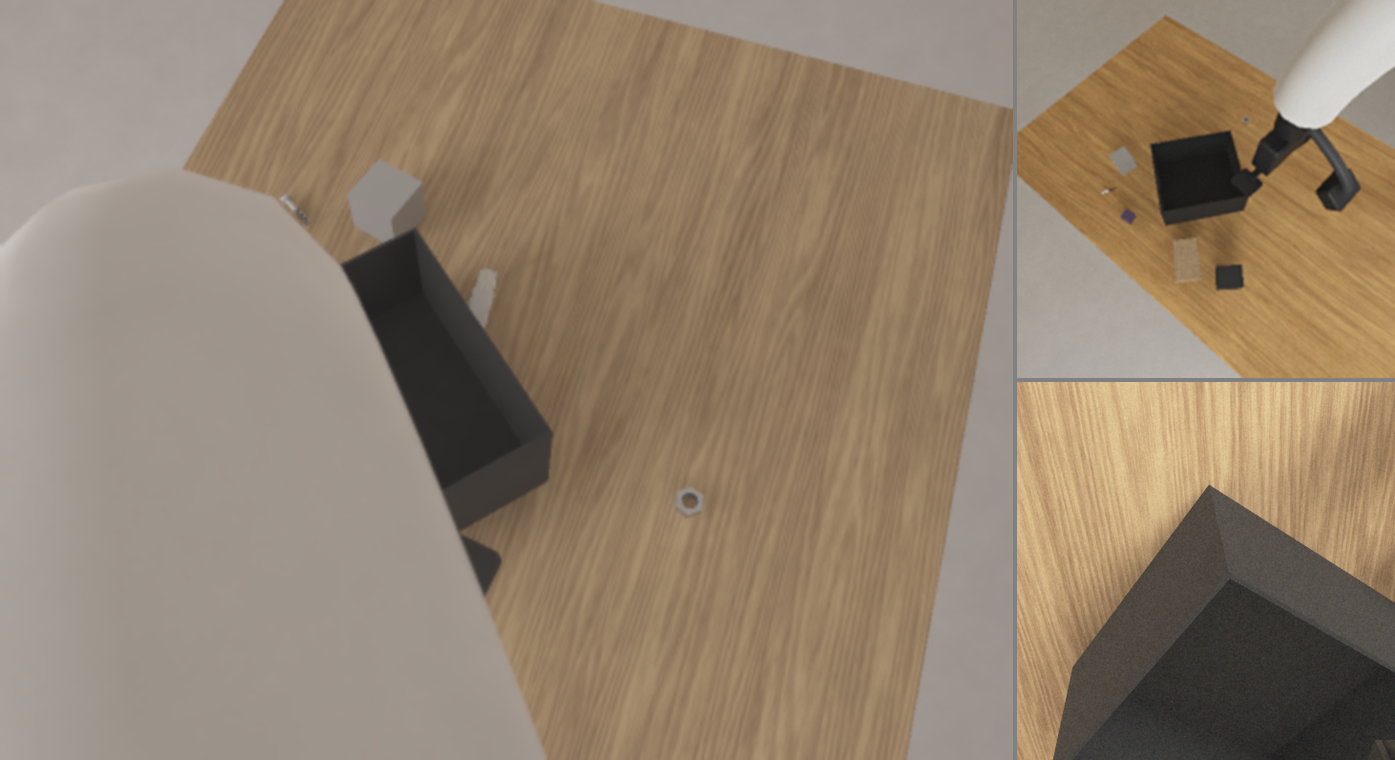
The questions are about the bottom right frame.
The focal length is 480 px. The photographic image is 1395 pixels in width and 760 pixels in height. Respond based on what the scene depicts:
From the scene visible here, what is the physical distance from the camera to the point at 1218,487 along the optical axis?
23.7 cm

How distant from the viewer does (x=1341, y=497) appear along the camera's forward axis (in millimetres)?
246

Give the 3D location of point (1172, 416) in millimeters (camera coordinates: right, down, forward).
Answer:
(-16, -70, 216)

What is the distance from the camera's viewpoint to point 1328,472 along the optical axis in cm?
23.8

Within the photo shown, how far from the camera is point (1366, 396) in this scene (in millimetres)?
220

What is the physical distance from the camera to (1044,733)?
0.324 meters

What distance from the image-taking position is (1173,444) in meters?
0.223

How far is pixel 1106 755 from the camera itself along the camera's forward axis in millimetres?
256

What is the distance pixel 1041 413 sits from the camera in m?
0.210

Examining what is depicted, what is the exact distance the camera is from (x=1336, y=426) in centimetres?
22.6

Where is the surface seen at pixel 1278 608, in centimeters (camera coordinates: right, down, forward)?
(4.1, 2.1, 27.7)
